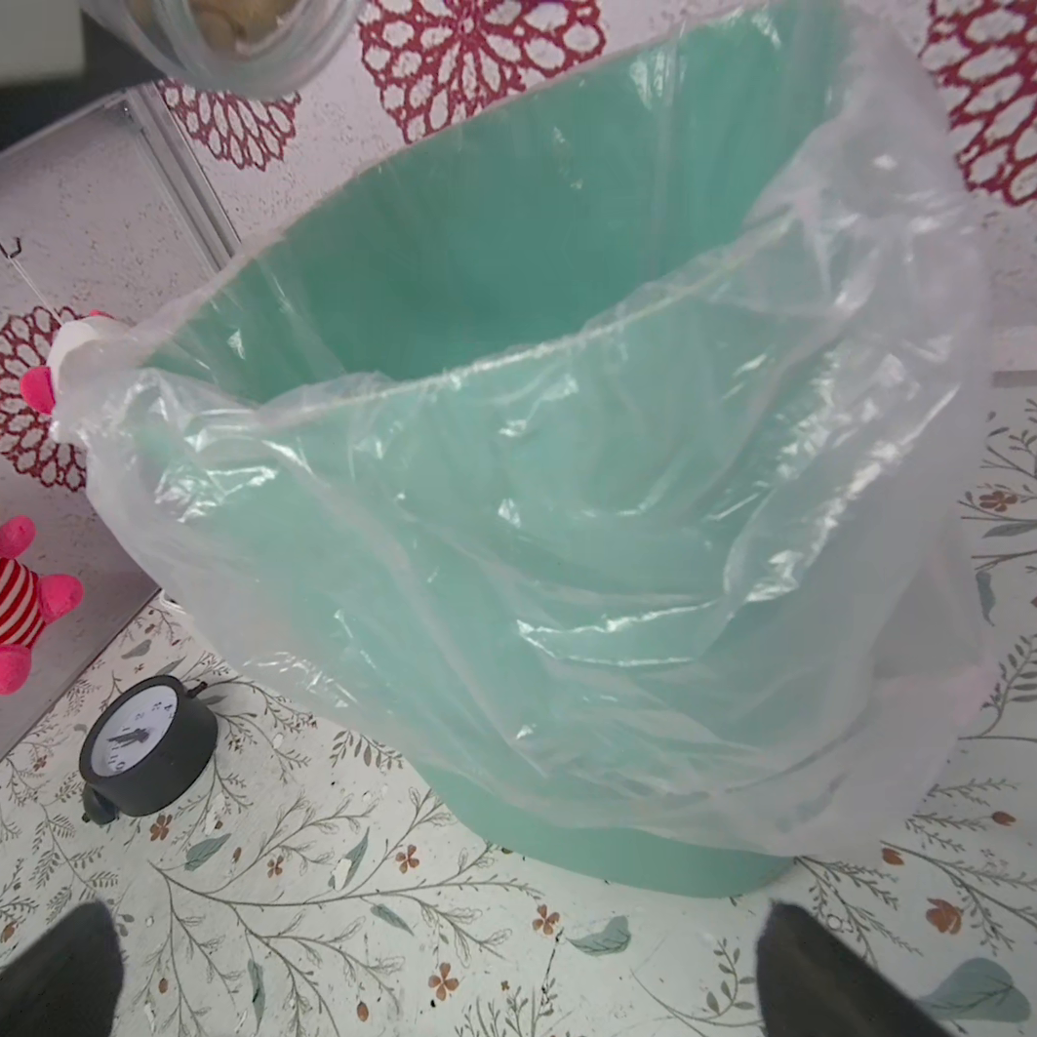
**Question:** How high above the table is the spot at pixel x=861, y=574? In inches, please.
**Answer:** Around 8.0 inches

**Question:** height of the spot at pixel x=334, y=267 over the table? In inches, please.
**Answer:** Around 9.5 inches

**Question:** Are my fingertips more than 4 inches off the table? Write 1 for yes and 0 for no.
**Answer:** 1

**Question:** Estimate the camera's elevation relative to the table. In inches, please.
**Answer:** Around 12.3 inches

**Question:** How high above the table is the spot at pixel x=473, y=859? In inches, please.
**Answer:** Around 0.0 inches

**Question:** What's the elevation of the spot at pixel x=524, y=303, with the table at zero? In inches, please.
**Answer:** Around 7.3 inches

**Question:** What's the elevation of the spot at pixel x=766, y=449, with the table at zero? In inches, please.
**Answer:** Around 9.1 inches

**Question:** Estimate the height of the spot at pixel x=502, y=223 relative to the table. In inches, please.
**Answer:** Around 8.7 inches

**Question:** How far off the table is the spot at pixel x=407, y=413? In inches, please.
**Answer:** Around 10.1 inches

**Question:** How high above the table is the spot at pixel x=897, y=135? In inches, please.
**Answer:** Around 10.2 inches

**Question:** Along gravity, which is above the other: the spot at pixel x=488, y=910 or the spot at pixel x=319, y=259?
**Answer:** The spot at pixel x=319, y=259

